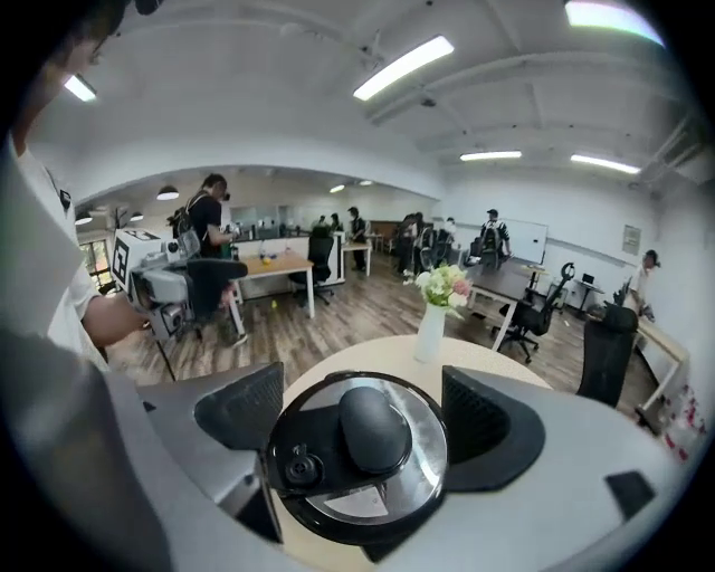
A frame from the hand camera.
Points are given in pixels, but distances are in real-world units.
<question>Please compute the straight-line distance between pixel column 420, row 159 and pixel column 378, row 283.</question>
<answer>348 cm</answer>
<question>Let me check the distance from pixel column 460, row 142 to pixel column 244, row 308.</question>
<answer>555 cm</answer>
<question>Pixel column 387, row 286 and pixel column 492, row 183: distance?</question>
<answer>394 cm</answer>
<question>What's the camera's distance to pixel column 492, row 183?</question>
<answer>334 cm</answer>
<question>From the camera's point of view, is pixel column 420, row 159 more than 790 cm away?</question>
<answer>No</answer>
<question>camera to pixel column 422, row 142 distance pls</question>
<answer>338 cm</answer>
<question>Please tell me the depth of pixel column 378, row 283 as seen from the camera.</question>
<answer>359 cm</answer>
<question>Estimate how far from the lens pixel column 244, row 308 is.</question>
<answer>228 cm</answer>
